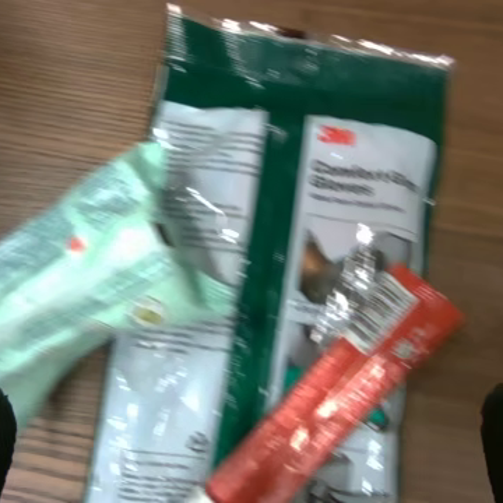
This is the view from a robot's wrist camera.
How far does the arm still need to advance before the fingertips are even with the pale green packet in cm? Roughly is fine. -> 8
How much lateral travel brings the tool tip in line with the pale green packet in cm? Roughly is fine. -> left by 7
